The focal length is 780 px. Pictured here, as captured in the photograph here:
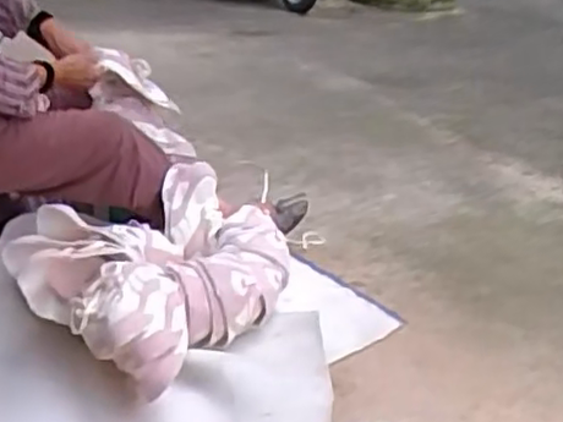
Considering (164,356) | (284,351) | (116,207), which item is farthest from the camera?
(116,207)

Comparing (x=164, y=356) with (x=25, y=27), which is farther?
(x=25, y=27)

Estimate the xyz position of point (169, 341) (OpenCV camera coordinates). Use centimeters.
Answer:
(-16.8, 19.9, 120.5)

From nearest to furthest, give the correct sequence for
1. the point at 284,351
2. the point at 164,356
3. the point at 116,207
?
the point at 164,356 < the point at 284,351 < the point at 116,207

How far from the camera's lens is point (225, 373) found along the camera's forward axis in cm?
130.3

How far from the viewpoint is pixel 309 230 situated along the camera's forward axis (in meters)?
1.865

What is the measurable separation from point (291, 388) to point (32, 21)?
0.949 meters

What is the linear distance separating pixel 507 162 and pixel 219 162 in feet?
2.984

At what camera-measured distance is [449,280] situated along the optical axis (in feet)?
5.477

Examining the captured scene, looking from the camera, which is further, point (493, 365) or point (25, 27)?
point (25, 27)

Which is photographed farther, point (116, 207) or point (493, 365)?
point (116, 207)

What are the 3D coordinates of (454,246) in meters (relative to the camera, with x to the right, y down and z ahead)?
(0.419, 0.086, 1.856)

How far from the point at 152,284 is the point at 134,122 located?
1.411 feet

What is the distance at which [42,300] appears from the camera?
1.302 m

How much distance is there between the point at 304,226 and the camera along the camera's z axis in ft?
6.161

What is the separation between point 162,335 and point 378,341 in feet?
1.449

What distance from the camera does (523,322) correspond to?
1.540 m

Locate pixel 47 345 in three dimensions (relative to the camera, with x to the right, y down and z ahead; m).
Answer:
(-0.399, 0.231, 1.386)

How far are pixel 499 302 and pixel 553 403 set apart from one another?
1.140ft

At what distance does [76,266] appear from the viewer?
1.263 m

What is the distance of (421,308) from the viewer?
1.568 meters

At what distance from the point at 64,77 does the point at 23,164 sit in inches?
8.36

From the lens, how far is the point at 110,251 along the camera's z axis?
4.395 feet
